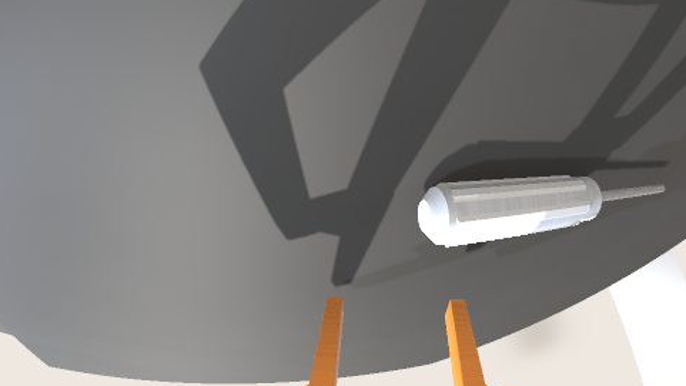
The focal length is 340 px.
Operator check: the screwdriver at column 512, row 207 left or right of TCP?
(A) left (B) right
B
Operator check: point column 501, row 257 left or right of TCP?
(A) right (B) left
A
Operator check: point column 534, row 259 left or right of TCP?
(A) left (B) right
B
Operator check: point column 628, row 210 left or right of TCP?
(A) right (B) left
A
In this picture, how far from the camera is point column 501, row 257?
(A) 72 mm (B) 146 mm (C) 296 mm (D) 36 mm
B
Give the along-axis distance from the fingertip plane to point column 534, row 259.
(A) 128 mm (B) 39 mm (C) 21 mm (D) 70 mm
B
